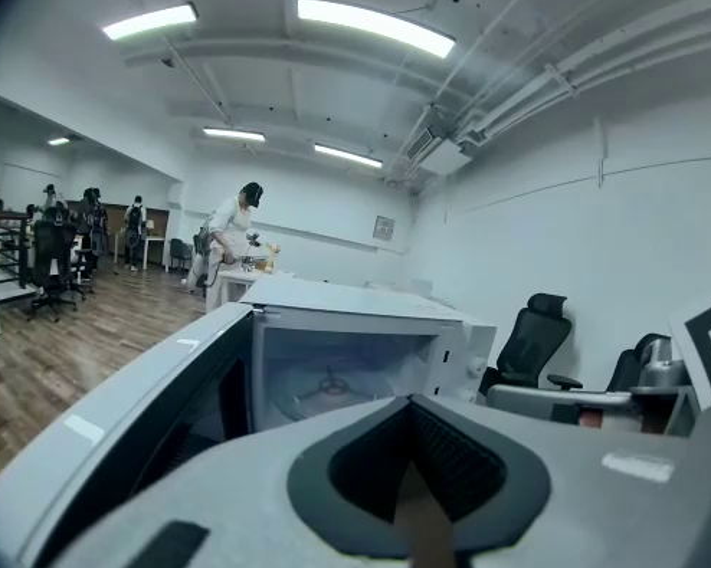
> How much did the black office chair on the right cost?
The photo can't show what the chair cost.
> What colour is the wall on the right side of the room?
The wall is white.
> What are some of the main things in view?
An open microwave, office chairs, people, tables, ceiling lights
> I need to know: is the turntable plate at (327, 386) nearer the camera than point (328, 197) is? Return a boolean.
true
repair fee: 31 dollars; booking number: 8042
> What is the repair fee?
The repair fee is 31 dollars.
